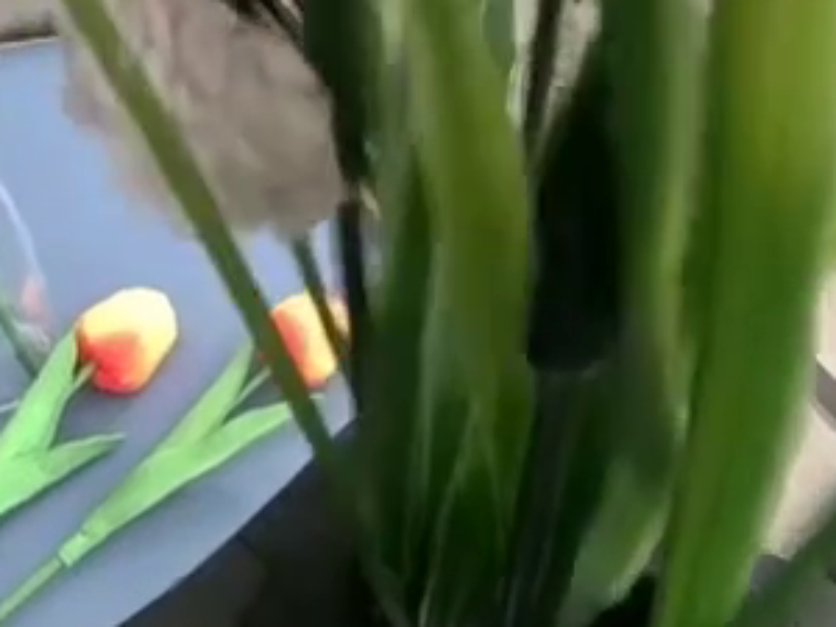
<question>Would the orange tulip @ (129, 321) go between two walls 2 cm apart?</question>
<answer>No.</answer>
